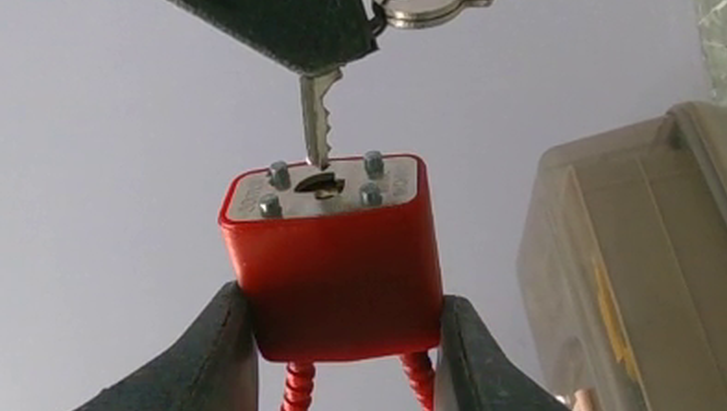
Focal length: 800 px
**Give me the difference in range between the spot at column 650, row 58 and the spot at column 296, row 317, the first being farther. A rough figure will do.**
around 23 inches

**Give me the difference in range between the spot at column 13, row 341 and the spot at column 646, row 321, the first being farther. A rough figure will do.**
around 8 inches

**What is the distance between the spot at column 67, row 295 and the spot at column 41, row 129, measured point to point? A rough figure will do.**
around 6 inches

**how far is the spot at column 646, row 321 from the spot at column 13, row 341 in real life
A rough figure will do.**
around 20 inches

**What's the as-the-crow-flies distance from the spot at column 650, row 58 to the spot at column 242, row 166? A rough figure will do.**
around 15 inches

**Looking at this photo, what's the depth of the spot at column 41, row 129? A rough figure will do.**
around 26 inches

